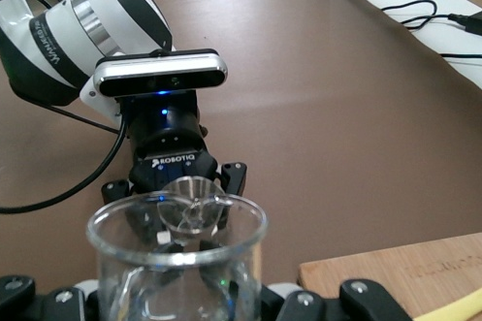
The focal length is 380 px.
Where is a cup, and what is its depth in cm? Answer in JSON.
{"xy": [176, 274], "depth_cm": 11.0}
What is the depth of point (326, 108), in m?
0.545
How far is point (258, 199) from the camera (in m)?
0.415
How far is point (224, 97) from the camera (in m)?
0.608
